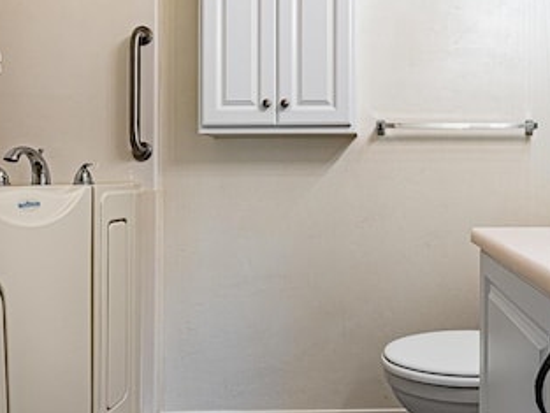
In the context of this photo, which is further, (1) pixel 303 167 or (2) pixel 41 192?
(1) pixel 303 167

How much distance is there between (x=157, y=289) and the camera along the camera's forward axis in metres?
2.18

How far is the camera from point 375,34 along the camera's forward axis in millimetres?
1960

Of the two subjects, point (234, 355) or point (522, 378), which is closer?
point (522, 378)

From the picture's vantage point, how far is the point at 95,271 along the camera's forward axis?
5.89 ft

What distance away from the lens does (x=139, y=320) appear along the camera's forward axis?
83.7 inches

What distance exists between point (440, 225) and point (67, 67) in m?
1.55

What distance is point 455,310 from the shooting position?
1981 mm

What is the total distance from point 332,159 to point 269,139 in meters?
0.25

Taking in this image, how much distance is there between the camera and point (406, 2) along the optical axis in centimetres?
193

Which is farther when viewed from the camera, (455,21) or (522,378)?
(455,21)

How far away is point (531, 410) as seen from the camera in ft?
2.50

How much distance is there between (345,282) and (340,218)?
0.25 m

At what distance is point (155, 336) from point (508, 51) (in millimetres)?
1750

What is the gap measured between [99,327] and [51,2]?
4.06 feet

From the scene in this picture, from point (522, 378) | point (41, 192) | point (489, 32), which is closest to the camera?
point (522, 378)

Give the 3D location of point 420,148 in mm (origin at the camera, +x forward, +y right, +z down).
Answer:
(1958, 568, -226)

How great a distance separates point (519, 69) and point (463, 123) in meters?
0.31

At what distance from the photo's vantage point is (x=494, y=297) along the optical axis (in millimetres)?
994

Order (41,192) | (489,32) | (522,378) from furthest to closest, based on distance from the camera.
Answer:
1. (489,32)
2. (41,192)
3. (522,378)

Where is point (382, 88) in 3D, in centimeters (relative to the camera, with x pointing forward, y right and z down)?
(197, 42, -46)

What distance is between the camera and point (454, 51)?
75.2 inches

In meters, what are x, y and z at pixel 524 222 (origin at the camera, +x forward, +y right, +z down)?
(1.90, 0.97, 0.06)
